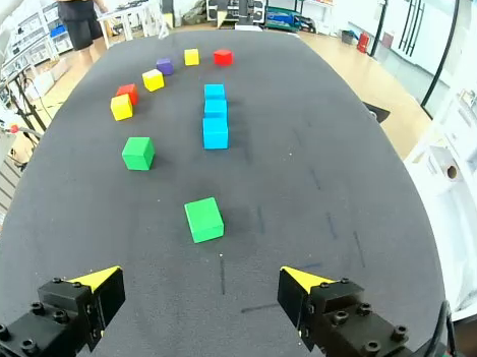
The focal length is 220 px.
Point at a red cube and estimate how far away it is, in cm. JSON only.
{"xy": [128, 90], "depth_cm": 32.6}
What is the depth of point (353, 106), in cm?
34.3
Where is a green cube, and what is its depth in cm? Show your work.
Location: (203, 215)
Endpoints: (199, 201), (210, 239)
Apparent size = sqrt((210 - 199)^2 + (239 - 201)^2) = 40 px
True size ≈ 3.8 cm
Distance from the camera = focal length * true size / apparent size = 220 * 3.8 / 40 = 20.9 cm
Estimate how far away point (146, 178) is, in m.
0.259
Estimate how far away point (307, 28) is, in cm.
301.0
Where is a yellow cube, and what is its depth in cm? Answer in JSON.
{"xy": [154, 79], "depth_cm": 35.3}
